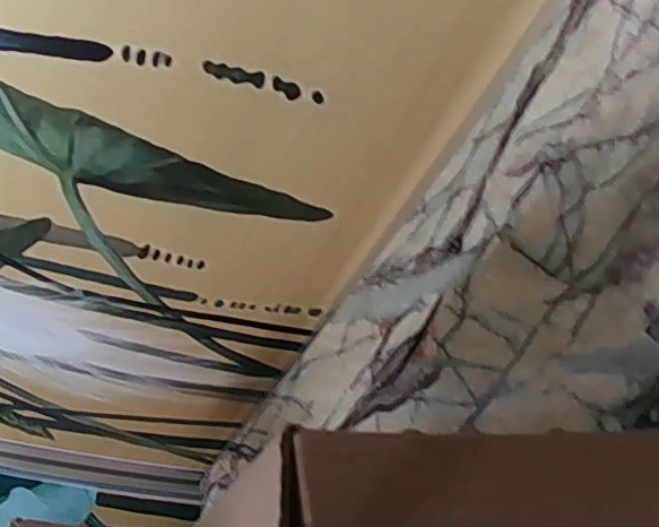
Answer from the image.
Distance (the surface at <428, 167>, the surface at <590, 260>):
195 mm
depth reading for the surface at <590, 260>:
346 mm
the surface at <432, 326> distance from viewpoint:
471 mm
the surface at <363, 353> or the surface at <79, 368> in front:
the surface at <363, 353>
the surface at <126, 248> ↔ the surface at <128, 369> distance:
191 mm
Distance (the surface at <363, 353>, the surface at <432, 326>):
97 mm
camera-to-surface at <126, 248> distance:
585 mm
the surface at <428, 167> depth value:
521 mm
